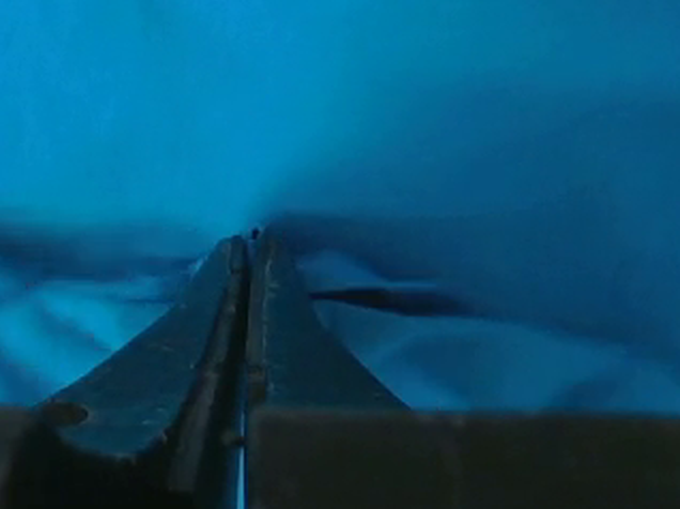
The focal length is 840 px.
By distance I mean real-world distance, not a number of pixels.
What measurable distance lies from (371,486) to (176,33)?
0.123m

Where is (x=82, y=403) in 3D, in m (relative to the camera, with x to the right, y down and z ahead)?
(-0.025, 0.014, 0.080)

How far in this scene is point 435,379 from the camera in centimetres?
16.3

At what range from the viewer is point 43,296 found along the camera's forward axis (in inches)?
6.63

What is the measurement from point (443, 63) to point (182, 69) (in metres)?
0.045

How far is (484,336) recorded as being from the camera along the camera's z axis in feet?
0.518

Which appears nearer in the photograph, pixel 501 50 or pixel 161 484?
pixel 161 484

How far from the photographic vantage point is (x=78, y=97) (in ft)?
0.491

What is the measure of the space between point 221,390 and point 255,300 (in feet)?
0.099

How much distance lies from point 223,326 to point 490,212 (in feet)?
0.197

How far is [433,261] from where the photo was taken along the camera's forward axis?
0.501 ft

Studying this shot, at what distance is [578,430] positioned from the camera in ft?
0.115

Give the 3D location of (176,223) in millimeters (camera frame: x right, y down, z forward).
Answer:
(-31, -6, 157)

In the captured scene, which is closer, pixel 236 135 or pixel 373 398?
pixel 373 398

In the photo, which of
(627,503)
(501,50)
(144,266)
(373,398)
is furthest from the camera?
(144,266)

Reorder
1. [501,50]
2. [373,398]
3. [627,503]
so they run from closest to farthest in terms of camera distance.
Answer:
1. [627,503]
2. [373,398]
3. [501,50]

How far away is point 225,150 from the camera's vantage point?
14.8 cm

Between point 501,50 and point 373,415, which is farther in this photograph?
point 501,50

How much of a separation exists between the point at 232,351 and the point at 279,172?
0.053m

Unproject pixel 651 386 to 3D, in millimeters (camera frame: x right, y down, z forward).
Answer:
(56, 23, 158)

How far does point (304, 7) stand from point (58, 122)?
52 mm

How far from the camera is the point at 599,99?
0.135 m

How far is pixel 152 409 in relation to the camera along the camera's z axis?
7.8 cm
